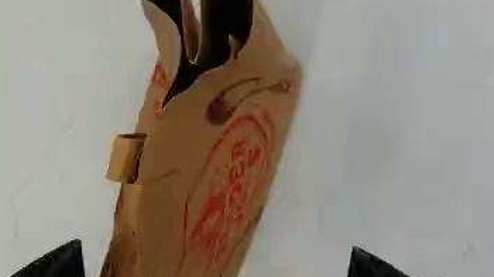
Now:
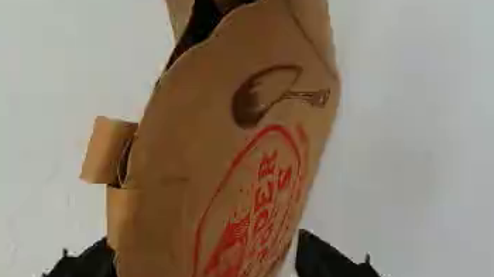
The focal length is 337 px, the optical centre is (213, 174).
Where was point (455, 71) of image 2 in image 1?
[403, 52]
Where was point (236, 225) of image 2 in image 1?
[215, 198]
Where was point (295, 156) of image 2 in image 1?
[262, 136]
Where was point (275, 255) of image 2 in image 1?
[250, 217]
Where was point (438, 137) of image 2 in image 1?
[388, 110]
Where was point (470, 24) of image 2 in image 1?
[417, 10]
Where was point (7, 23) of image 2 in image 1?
out of view
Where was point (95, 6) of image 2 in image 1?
out of view
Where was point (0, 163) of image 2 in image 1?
out of view
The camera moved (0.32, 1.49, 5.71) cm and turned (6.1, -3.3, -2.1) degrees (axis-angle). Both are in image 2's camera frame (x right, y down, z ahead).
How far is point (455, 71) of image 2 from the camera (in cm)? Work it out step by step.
Same point in image 1: (403, 52)
Lens distortion: small
With the camera's turn undone = (403, 52) rotated by (-6.1, 3.3, 2.1) degrees = (427, 95)
Shift in x = 427 - 455 = -28 px
Pixels from centre = 427 - 213 = 214 px
Depth = (focal length * move right - pixels from centre * move ahead) / shift = (337 * 0.32 - 214 * 5.71) / (-28) = (107.84 - 1221.94) / (-28) = -1114.1 / (-28) = 39.8 cm
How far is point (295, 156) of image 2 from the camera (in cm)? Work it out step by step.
Same point in image 1: (262, 136)
Lens distortion: small
With the camera's turn undone = (262, 136) rotated by (-6.1, 3.3, 2.1) degrees = (282, 174)
Shift in y = 174 - 156 = 18 px
Pixels from centre = 174 - 174 = 0 px
Depth = (focal length * move down - pixels from centre * move ahead) / shift = (337 * 1.49 - 0 * 5.71) / 18 = (502.13 - 0) / 18 = 502.13 / 18 = 27.9 cm
